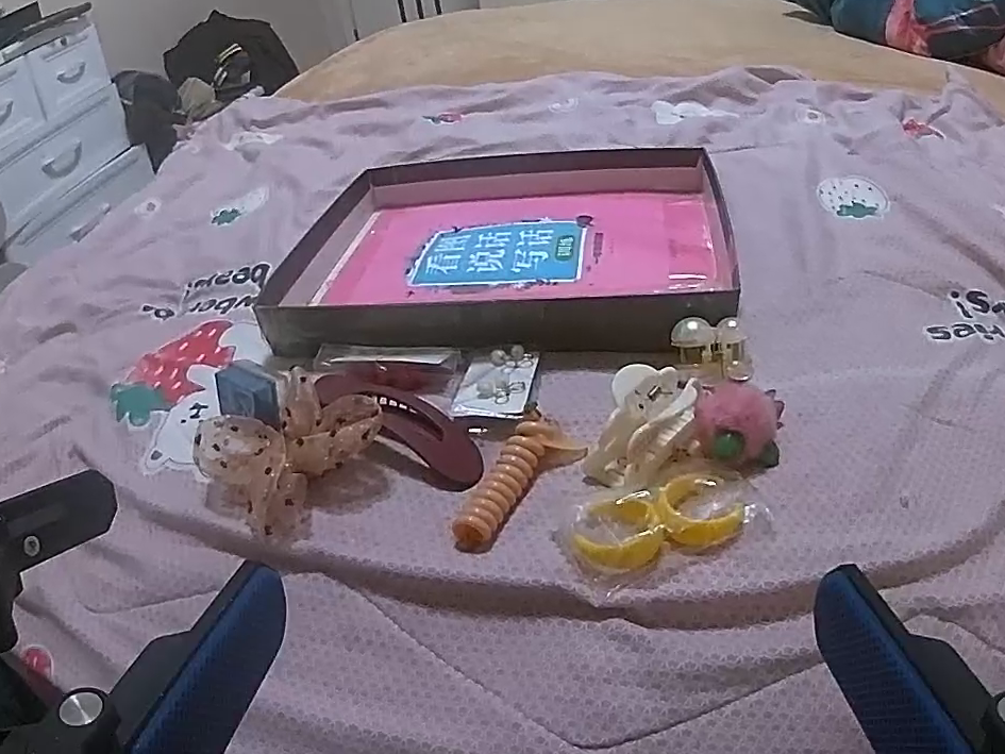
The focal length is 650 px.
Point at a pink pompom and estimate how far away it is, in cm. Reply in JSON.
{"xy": [736, 422], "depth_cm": 28.3}
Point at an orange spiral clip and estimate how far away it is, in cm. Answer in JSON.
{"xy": [535, 436], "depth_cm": 31.3}
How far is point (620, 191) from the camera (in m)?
0.537
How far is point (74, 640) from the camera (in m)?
0.248
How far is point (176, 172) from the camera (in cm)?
73.5
